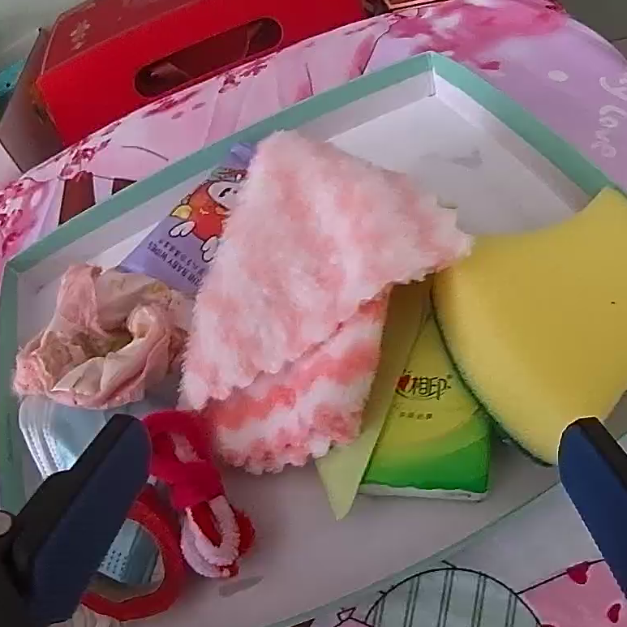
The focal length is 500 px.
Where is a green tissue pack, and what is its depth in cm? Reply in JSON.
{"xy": [427, 424], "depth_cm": 15.3}
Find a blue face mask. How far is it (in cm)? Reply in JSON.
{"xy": [58, 428], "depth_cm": 16.0}
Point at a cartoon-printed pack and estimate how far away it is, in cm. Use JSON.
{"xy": [188, 229], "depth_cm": 23.3}
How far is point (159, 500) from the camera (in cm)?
15.6
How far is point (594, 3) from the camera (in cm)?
87.7
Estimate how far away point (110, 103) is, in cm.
42.4
